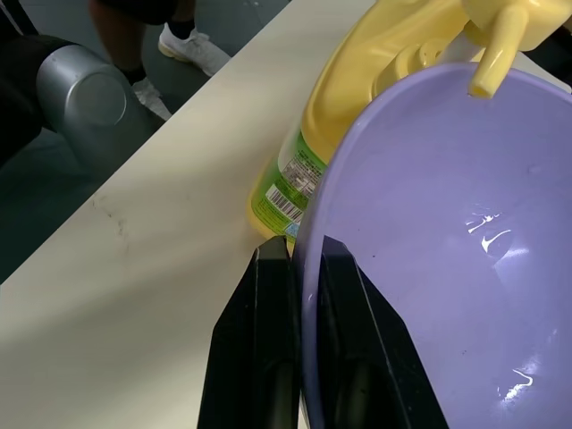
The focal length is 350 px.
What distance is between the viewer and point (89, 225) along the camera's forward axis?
240 mm

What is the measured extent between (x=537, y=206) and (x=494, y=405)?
0.256 ft

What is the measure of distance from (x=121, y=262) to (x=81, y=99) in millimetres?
186

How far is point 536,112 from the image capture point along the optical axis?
4.44 inches

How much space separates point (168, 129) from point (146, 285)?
0.408ft

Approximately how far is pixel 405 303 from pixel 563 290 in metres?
0.065

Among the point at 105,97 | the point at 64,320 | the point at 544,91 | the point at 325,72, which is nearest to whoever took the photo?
the point at 544,91

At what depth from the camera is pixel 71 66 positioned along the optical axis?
331mm

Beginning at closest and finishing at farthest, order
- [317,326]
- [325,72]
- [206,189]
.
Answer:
[317,326]
[325,72]
[206,189]

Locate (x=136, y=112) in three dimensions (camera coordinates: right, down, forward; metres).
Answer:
(-0.160, -0.112, 0.387)

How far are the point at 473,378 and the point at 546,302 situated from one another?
4.2 centimetres

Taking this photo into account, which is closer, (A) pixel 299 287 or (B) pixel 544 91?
(A) pixel 299 287

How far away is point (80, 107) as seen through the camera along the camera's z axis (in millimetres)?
336

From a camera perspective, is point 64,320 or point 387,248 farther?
point 64,320

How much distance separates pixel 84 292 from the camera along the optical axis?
23.2 centimetres

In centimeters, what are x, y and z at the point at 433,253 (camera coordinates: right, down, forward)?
(5.8, 1.5, 13.4)

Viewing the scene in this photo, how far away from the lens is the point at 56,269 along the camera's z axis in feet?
0.746

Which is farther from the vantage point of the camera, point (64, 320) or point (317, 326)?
point (64, 320)

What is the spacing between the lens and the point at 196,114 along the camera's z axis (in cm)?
30.1

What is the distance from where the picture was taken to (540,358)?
5.33 inches

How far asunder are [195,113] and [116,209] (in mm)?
106

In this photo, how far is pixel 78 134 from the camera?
0.347 meters

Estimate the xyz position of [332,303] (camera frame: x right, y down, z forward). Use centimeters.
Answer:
(0.9, 1.7, 6.5)
